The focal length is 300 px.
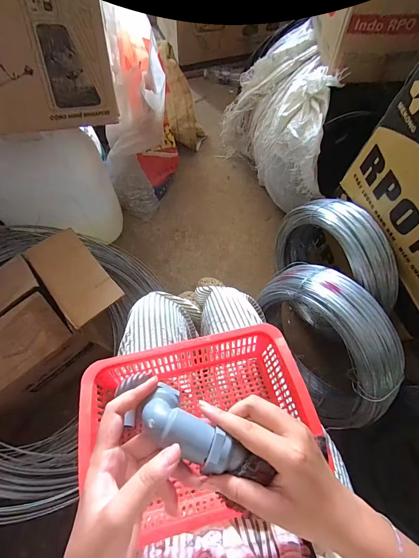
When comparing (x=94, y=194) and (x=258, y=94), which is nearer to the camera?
(x=94, y=194)

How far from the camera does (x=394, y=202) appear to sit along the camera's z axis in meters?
0.69

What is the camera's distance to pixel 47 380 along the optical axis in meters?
0.76

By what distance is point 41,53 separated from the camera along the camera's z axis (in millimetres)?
582

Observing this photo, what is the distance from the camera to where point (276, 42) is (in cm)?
111.3

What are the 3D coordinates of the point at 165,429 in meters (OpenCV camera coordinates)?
(-0.036, 0.125, 0.246)

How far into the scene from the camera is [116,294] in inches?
29.09

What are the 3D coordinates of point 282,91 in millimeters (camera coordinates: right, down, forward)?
(256, -659, 1044)

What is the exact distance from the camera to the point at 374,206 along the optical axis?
747 millimetres

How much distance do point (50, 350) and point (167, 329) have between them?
339 millimetres

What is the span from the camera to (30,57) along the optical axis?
1.893 ft

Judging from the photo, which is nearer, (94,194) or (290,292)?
(290,292)

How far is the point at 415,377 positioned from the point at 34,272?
1017mm

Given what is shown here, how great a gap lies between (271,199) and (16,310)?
37.60 inches

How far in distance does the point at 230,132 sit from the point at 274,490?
132.0 cm

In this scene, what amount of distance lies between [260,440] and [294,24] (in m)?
1.42

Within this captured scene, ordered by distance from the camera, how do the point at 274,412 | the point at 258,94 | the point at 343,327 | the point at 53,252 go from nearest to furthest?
the point at 274,412
the point at 343,327
the point at 53,252
the point at 258,94

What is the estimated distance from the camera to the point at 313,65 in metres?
0.99

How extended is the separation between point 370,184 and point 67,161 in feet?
2.51

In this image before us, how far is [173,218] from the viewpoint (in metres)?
1.21

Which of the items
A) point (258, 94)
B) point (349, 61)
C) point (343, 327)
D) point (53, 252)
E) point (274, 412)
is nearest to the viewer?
point (274, 412)

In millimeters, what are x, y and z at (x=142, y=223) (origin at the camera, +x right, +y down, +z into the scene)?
(-266, -219, 1175)

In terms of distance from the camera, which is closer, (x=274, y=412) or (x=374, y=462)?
(x=274, y=412)
